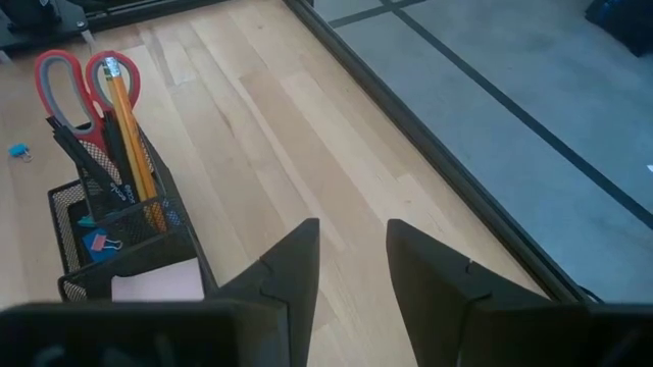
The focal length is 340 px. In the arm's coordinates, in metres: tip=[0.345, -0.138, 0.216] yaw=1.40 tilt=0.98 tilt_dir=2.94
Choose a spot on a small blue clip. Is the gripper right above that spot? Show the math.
Small blue clip: at (18, 151)
Going straight down, the gripper lands at: (328, 350)
Error right in the image ≈ -0.350 m
Error up in the image ≈ 0.192 m
Image right, in the arm's axes = (cos(yaw), sin(yaw)) = (cos(1.40), sin(1.40)) = (0.170, 0.985)
Image up, in the arm's axes = (-sin(yaw), cos(yaw)) = (-0.985, 0.170)
Move = error right × image right + error up × image up = -0.350 × (0.170, 0.985) + 0.192 × (-0.985, 0.170) = (-0.249, -0.312) m
New position = tip + move = (0.345, -0.138) + (-0.249, -0.312) = (0.096, -0.450) m
Length of the move = √((-0.249)² + (-0.312)²) = 0.399 m
Lined up (within 0.02 m)? 0.399 ≥ 0.02, so no
